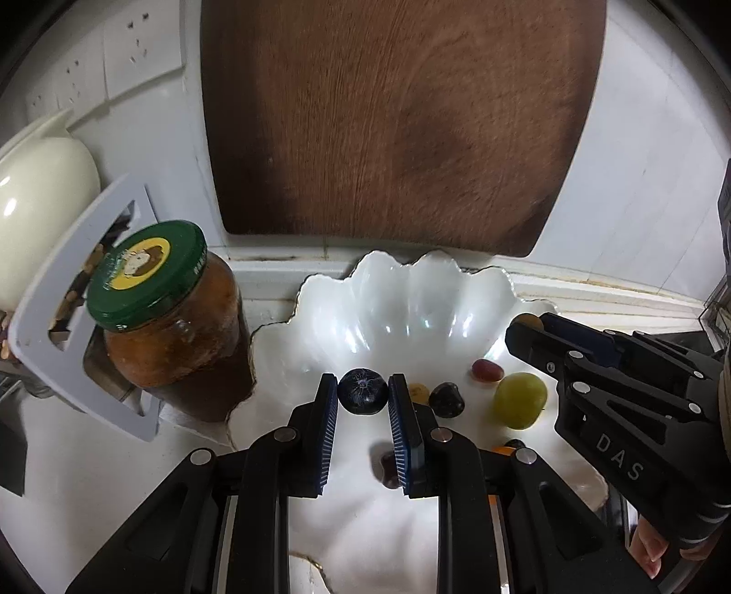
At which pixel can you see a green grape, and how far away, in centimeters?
[521, 400], 18.5 centimeters

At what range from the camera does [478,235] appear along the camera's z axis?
0.685 ft

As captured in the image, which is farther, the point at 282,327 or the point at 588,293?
the point at 588,293

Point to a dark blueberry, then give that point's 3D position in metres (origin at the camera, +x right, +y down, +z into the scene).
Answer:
(362, 392), at (0.000, 0.035, 0.115)

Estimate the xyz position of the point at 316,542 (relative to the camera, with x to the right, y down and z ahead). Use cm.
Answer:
(-3.0, 15.1, 13.5)

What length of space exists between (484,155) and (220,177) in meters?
0.187

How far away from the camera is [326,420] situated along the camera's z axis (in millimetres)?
89

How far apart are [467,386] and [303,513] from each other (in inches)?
6.85

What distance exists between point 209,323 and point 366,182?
136mm

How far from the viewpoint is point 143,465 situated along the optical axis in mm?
165

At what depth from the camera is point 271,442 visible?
0.074 meters

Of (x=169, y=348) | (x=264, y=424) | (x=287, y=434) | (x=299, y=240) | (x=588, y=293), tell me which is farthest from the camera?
(x=588, y=293)

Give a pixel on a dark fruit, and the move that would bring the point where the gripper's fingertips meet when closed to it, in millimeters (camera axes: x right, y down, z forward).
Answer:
(447,400), offset (66, 36, 74)

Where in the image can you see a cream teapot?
(41, 201)

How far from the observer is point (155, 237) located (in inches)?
5.19

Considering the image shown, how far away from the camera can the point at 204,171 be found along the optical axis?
0.627 feet

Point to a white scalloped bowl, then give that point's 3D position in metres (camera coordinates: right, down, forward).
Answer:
[398, 311], at (0.033, 0.001, 0.259)

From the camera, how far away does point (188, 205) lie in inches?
8.47

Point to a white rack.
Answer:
(69,293)

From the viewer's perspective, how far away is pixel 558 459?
168mm

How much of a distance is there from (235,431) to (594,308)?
45.7cm

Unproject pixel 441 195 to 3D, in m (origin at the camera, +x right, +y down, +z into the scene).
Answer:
(0.057, -0.082, 0.185)
